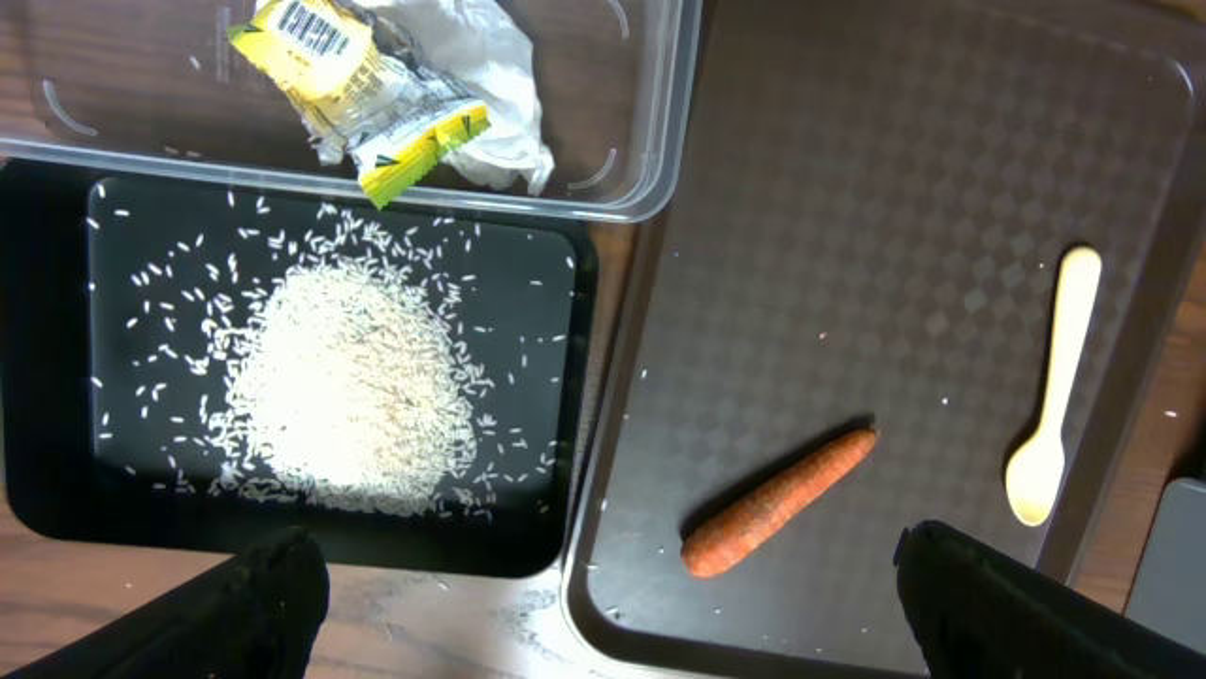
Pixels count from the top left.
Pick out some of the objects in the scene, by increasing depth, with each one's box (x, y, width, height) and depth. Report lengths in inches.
1. yellow snack wrapper: [228, 0, 262, 209]; 9.7 in
2. crumpled white tissue: [354, 0, 200, 196]; 11.0 in
3. clear plastic container: [0, 0, 701, 221]; 11.9 in
4. black rectangular tray: [0, 162, 597, 415]; 12.2 in
5. white rice pile: [209, 255, 272, 260]; 13.0 in
6. black rectangular tray: [562, 0, 644, 677]; 13.1 in
7. orange carrot: [680, 430, 198, 147]; 13.1 in
8. yellow plastic spoon: [1004, 247, 98, 279]; 14.1 in

